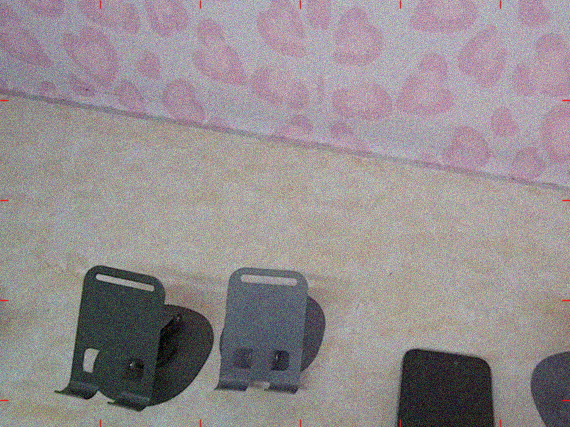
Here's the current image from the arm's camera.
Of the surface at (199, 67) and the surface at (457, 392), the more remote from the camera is the surface at (199, 67).
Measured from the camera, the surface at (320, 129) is 24.1 inches away.
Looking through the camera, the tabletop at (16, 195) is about 22.1 inches away.
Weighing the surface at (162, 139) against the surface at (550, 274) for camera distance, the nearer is the surface at (550, 274).
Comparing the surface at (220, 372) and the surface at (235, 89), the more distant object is the surface at (235, 89).
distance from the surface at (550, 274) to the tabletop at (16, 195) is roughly 21.7 inches
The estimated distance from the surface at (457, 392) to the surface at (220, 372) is 6.9 inches.
